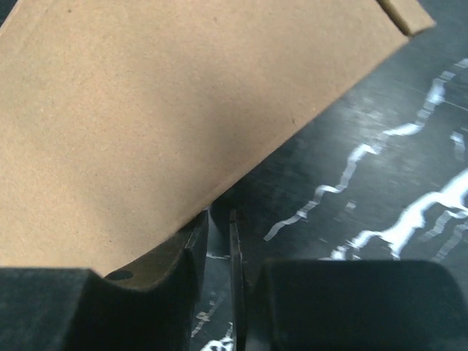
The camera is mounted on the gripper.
The thin cardboard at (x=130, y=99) sits on which side of the fingers, left or right?
left
How far forward, along the gripper's axis, is the thin cardboard from the tips of the jaws (millimeters)?
10 millimeters
